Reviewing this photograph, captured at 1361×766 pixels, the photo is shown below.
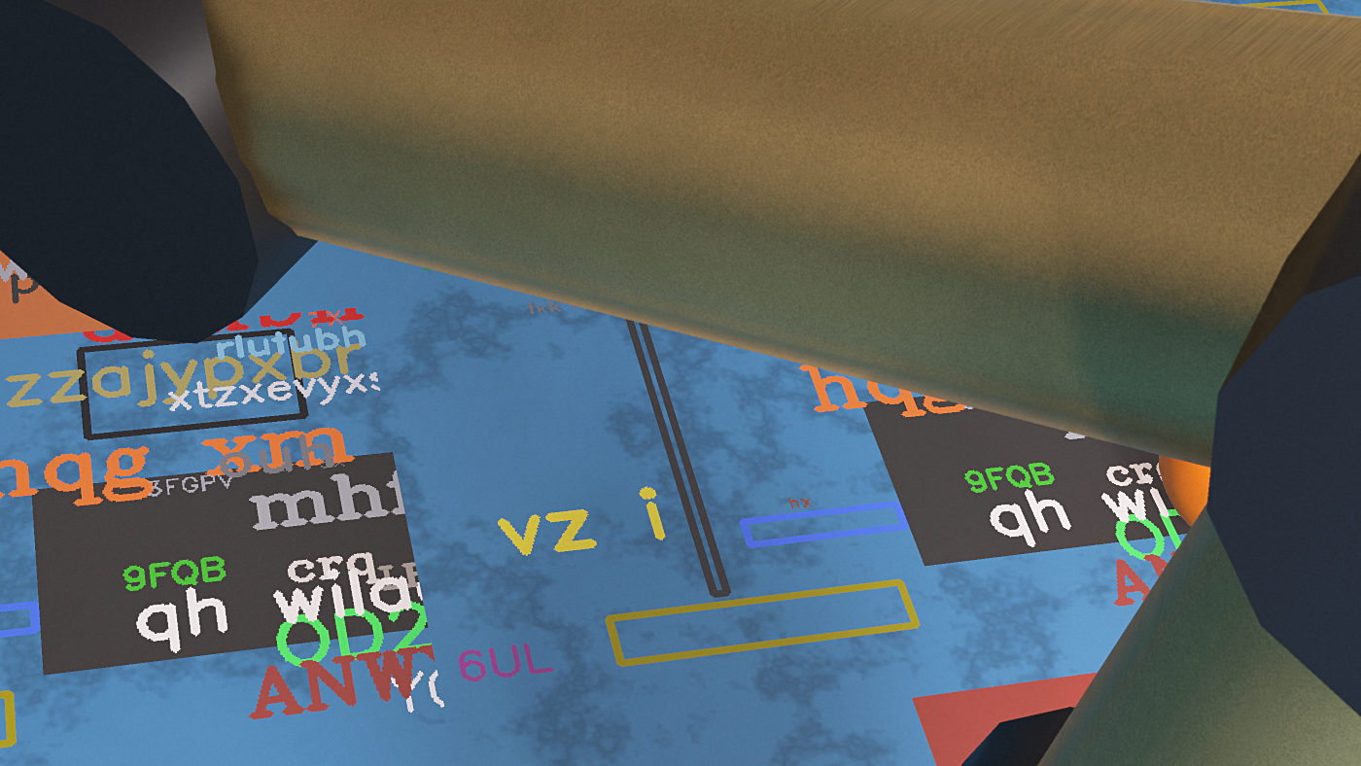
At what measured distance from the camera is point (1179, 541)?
2.684 ft

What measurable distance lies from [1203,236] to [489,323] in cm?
53.5

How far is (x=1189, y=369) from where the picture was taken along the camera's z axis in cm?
34.8

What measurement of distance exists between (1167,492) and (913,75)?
0.455m

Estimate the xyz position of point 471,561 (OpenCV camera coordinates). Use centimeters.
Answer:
(-7.1, 6.1, 77.7)

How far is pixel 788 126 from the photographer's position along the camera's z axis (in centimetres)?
39.7

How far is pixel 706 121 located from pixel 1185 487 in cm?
42.7

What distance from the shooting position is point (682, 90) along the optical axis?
41.4cm

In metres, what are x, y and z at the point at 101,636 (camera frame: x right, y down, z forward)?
(-0.187, 0.082, 0.739)

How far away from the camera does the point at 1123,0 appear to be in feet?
1.241

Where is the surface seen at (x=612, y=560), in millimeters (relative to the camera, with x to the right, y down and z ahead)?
(-23, 61, 784)

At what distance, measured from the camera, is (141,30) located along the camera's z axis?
0.502 metres

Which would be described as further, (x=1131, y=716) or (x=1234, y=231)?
(x=1131, y=716)

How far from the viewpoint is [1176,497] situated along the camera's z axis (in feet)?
2.623

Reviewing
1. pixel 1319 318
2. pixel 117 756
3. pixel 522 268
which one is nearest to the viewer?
pixel 1319 318

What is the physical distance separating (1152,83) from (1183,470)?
17.85 inches

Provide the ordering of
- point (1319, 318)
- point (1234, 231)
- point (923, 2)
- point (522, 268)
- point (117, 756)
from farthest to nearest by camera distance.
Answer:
1. point (117, 756)
2. point (522, 268)
3. point (923, 2)
4. point (1234, 231)
5. point (1319, 318)

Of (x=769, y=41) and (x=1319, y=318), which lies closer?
(x=1319, y=318)

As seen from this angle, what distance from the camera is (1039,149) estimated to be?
0.362 meters

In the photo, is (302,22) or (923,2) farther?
(302,22)

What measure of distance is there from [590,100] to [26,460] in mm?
420

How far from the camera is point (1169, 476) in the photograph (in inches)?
31.51

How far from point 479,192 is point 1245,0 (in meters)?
0.679
